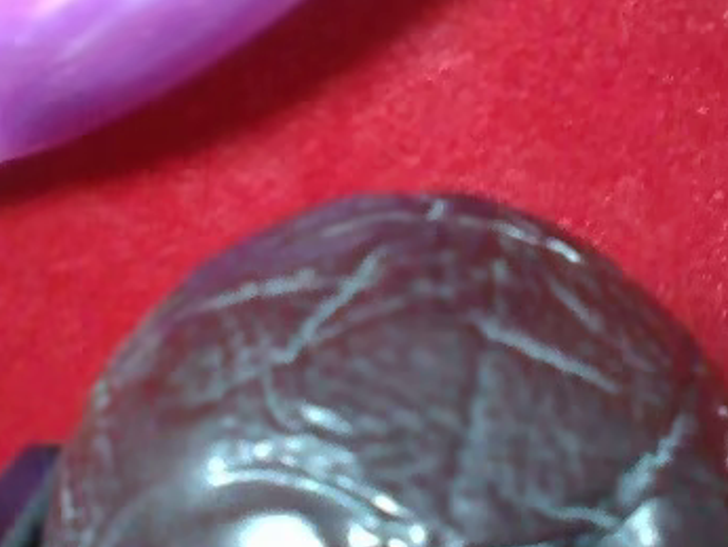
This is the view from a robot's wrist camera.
**Question:** the camera and point column 106, row 436 less than 5 centimetres apart? Yes or no?
**Answer:** no

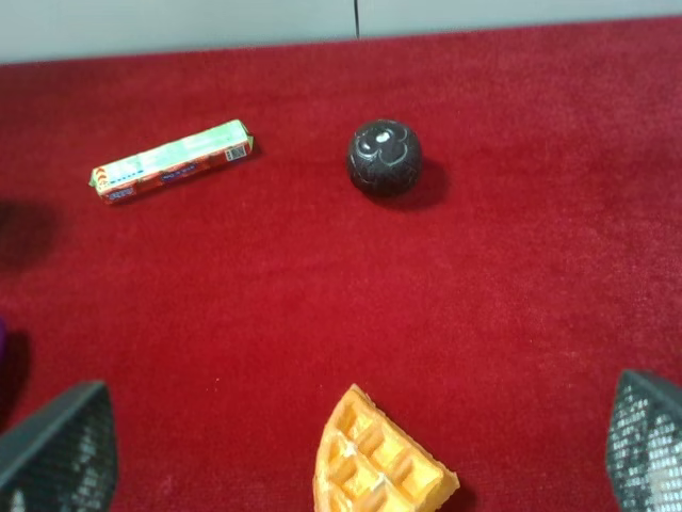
**Question:** the camera and point column 15, row 189 less than 90 centimetres apart? Yes or no?
**Answer:** yes

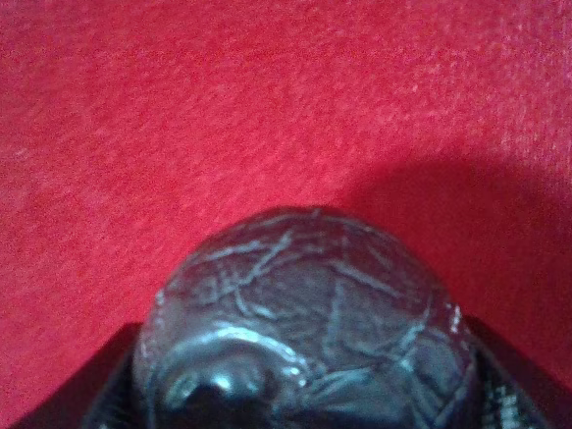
**Question:** the camera and point column 130, row 337 less than 20 centimetres apart? Yes or no?
**Answer:** yes

